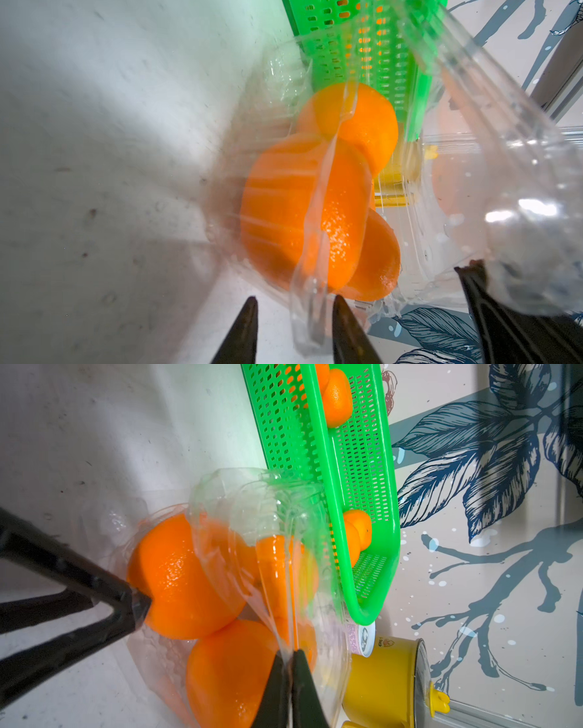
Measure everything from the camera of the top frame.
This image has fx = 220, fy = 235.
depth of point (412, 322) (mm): 516
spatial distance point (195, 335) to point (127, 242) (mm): 52
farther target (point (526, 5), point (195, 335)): point (526, 5)
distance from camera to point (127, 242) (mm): 71
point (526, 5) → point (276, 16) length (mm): 511
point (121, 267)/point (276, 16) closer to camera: point (121, 267)
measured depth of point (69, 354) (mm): 59
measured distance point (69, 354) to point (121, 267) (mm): 21
